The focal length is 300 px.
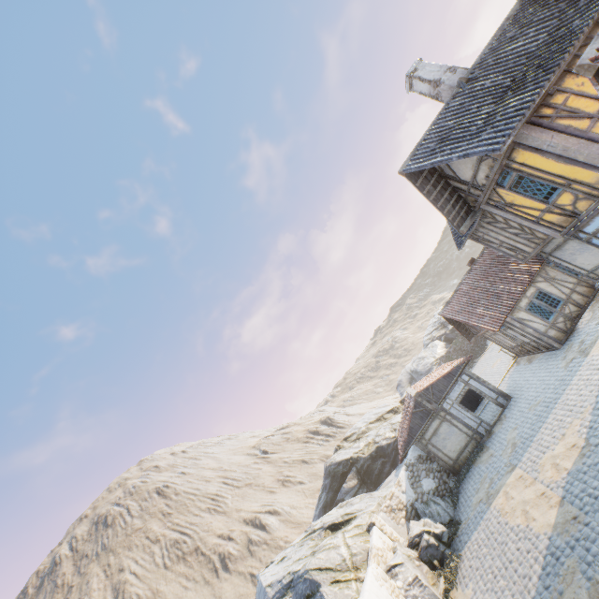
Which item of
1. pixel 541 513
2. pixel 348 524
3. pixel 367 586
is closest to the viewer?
pixel 541 513

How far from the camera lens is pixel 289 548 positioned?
19969 mm

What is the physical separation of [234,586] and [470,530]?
36797mm

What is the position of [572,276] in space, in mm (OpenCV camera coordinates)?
(15344, -1290, 16844)

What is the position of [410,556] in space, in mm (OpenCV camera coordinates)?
(4918, 11393, 13281)

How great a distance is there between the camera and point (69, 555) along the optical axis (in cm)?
5928

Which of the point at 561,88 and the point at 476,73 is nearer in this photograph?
the point at 561,88

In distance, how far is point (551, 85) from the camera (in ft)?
28.1

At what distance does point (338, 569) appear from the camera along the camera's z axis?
13.9 metres

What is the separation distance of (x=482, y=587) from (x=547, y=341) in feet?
40.1

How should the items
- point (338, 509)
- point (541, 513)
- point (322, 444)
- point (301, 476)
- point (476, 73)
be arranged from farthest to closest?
point (322, 444) → point (301, 476) → point (338, 509) → point (476, 73) → point (541, 513)

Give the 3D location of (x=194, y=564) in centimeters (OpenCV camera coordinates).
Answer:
(-1478, 3724, 4203)

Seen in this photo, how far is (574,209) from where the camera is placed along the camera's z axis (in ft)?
31.8

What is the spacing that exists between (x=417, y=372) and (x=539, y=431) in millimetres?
28197

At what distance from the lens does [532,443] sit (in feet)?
42.8

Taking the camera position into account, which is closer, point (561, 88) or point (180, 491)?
point (561, 88)

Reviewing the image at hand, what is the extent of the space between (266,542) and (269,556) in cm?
220

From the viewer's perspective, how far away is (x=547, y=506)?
9.87 metres

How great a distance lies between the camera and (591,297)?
53.7 feet

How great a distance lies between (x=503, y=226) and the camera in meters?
13.9

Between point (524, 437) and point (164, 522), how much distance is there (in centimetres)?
6156

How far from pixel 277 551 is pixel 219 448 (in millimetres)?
44746

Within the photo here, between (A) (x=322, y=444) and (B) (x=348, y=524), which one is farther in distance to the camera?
(A) (x=322, y=444)
